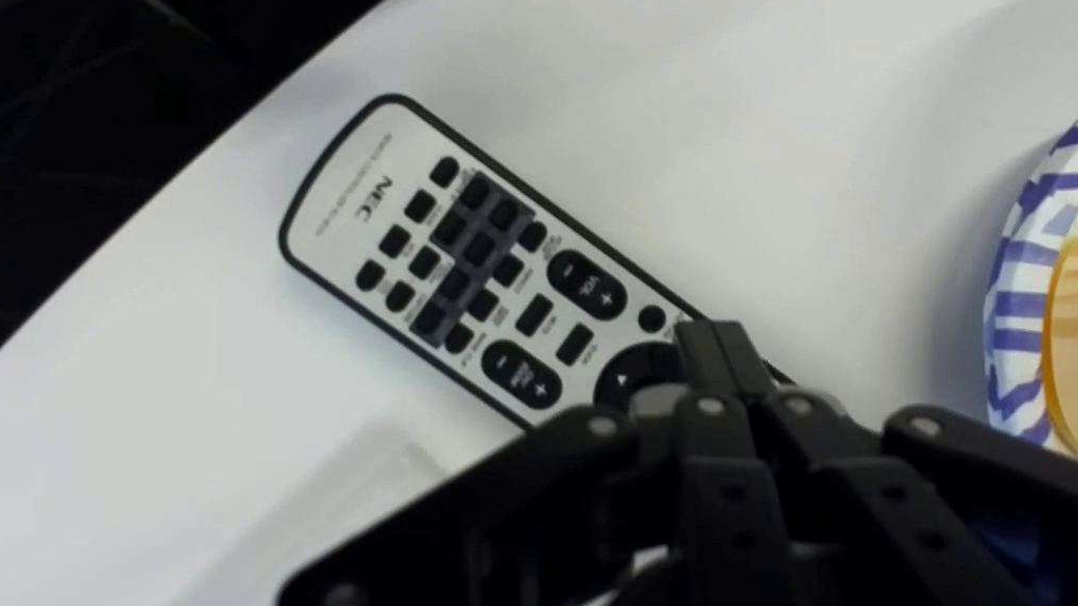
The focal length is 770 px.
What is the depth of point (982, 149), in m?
0.22
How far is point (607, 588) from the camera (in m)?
0.12
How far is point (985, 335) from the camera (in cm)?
18.8
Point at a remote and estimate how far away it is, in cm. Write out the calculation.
Position in the image: (421, 233)
Edge pixels: (430, 363), (549, 202)
Apparent size = √((549 − 430)² + (363 − 202)²) = 200 px
Actual size ≈ 4.9 cm
Distance from the camera = focal length × actual size / apparent size = 770 × 4.9 / 200 = 18.9 cm
